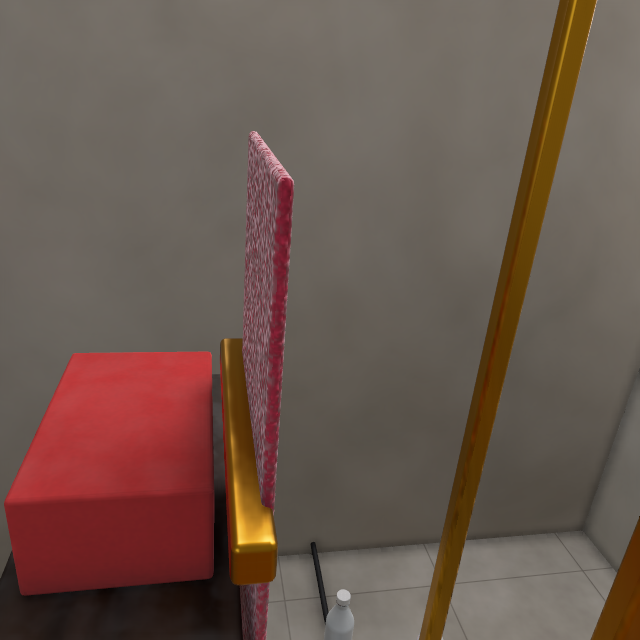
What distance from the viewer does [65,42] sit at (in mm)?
1022

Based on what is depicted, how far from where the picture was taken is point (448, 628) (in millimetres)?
1464

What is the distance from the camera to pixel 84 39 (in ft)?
3.363

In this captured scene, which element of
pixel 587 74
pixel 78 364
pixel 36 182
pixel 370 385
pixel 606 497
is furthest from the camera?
pixel 606 497

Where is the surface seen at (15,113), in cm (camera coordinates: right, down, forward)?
(-57.2, -38.8, 105.3)

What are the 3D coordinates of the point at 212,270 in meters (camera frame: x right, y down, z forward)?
(-0.239, -0.110, 1.247)

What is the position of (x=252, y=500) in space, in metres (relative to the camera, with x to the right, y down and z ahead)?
(-0.040, 0.107, 0.332)

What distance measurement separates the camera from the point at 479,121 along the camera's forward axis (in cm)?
122.0

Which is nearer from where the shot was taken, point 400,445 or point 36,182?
point 36,182

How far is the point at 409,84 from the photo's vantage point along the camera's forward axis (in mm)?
1162

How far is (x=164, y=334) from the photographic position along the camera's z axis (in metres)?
1.289

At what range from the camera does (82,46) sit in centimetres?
102.9

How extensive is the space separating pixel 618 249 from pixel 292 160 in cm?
86.1

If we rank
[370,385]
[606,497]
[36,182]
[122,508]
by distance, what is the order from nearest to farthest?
[122,508], [36,182], [370,385], [606,497]

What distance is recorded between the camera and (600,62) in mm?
1215

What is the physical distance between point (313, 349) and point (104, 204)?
57.3cm

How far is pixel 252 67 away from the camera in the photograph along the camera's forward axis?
1.095m

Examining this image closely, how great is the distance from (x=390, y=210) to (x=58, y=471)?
0.993 metres

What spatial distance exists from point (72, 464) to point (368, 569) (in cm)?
139.0

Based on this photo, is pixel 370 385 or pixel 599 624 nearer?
pixel 599 624

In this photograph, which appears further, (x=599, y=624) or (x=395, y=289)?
(x=395, y=289)

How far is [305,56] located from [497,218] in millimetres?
570

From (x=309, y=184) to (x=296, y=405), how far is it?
0.559 metres
